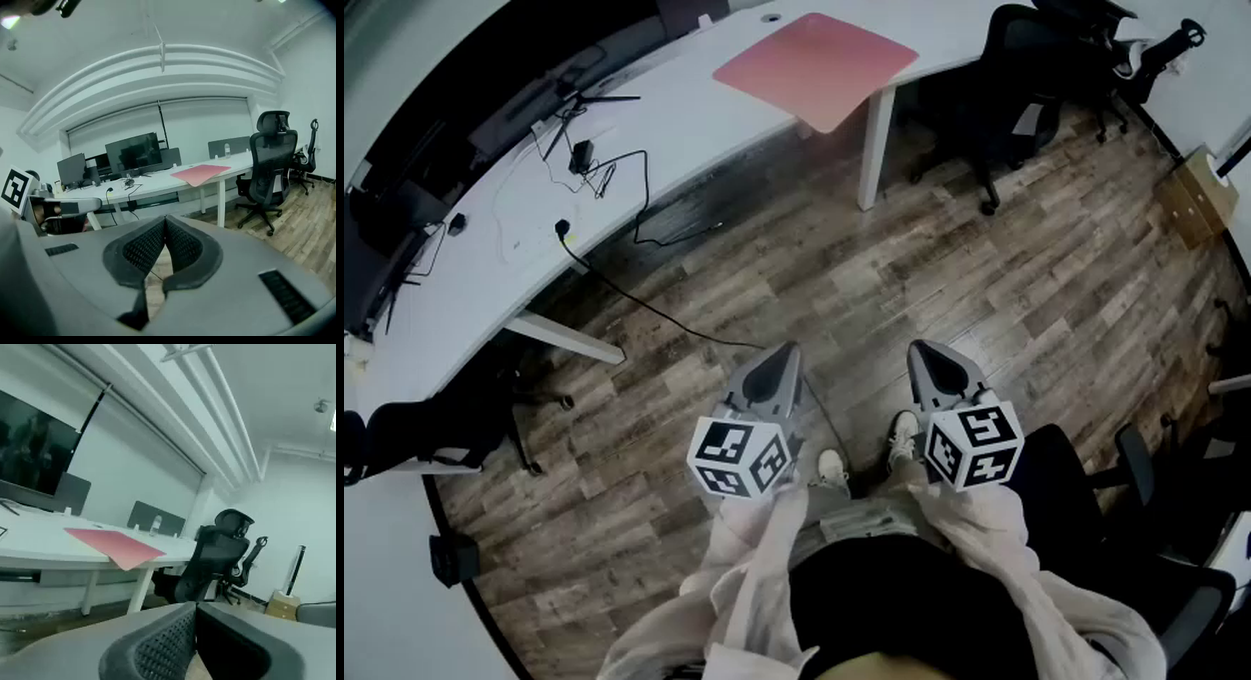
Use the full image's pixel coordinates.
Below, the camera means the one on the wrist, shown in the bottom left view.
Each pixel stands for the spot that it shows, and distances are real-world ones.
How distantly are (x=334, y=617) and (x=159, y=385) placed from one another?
147.9cm

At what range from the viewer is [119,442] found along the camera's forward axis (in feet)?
4.053

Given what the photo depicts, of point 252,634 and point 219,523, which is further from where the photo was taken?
point 219,523

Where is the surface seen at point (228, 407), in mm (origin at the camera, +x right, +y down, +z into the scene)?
(455, -835, 1162)

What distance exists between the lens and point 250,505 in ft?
8.652

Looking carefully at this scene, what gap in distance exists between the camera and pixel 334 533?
176.1 centimetres

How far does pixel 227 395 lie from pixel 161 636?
139.2 cm

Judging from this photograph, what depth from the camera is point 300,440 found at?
6.785 feet

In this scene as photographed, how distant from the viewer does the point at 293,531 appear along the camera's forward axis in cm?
216.1

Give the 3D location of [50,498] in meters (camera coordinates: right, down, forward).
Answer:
(-0.565, -0.071, 0.744)

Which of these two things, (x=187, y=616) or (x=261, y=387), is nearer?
(x=187, y=616)

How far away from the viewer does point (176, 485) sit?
6.248 ft

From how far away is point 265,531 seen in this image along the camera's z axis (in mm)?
2413

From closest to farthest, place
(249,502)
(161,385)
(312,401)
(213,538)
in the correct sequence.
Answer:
(213,538) → (161,385) → (312,401) → (249,502)

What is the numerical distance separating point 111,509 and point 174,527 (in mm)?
606

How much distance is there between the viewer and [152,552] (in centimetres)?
82.6

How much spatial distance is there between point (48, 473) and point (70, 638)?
84.3 centimetres
